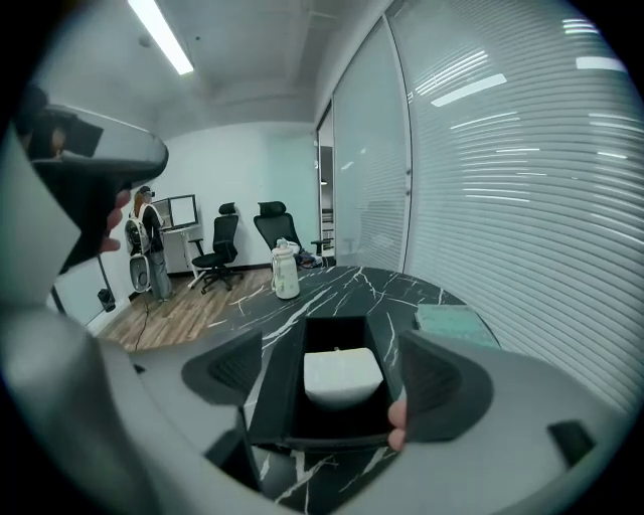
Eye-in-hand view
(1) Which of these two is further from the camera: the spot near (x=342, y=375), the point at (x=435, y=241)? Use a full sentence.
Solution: Looking at the spot near (x=342, y=375) and the point at (x=435, y=241), the one further back is the point at (x=435, y=241).
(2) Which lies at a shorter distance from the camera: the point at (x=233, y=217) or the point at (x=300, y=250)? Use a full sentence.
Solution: Looking at the point at (x=233, y=217) and the point at (x=300, y=250), what sits nearer the lens is the point at (x=300, y=250).
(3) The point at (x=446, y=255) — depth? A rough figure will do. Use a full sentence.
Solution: Relative to the camera, the point at (x=446, y=255) sits at a depth of 20 inches.
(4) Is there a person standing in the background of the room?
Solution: Yes, a person is standing on the left side of the background.
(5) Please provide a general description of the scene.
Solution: The photo shows an office-like room viewed from behind a gripper, with a dark, white-veined table in front holding an open black box that contains a white object. A light-coloured bottle also stands on the table, and two black office chairs, a desk with a screen and a standing person are visible beyond it. Glass panels with horizontal blinds line the right side.
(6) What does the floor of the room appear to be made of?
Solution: Wood or wood-look planks
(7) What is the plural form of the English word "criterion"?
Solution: Criteria
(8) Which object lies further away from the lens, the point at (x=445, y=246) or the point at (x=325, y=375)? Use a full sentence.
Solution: When the point at (x=445, y=246) and the point at (x=325, y=375) are compared by camera distance, the farther is the point at (x=445, y=246).
